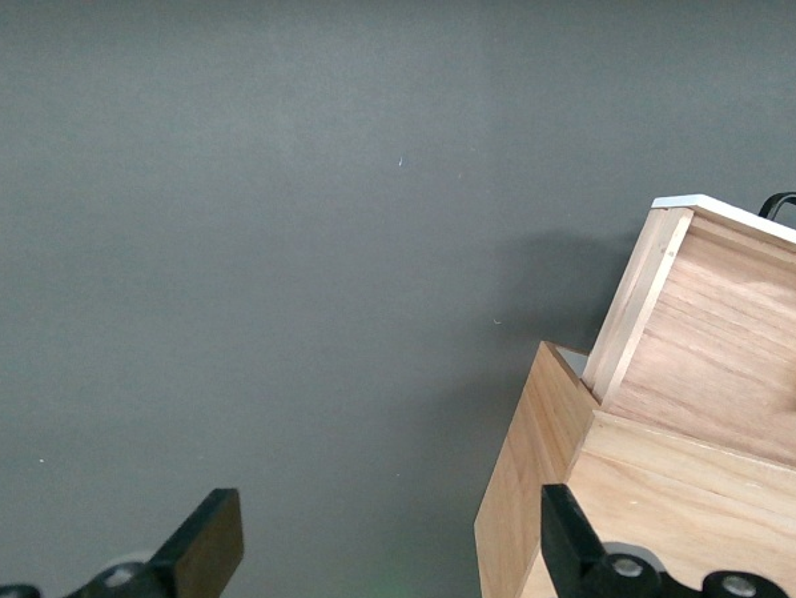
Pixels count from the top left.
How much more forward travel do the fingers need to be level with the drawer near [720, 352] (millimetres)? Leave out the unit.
307
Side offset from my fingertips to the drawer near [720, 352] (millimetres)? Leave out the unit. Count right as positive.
279
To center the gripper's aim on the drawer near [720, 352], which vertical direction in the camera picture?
up
